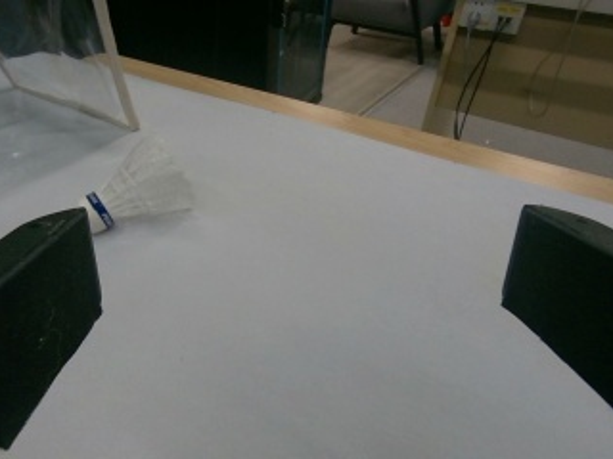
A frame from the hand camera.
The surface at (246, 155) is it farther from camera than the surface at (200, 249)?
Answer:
yes
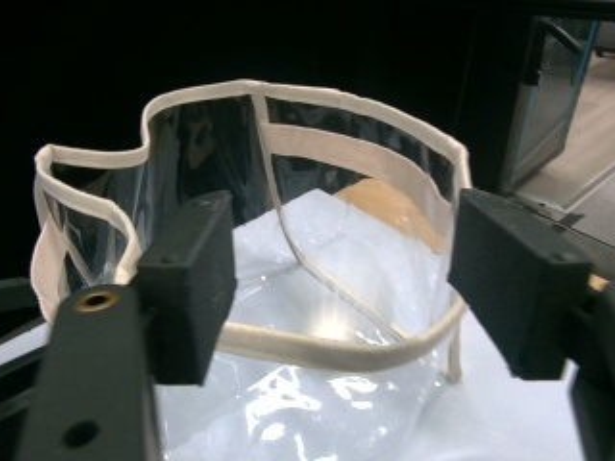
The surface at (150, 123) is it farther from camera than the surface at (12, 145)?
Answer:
no
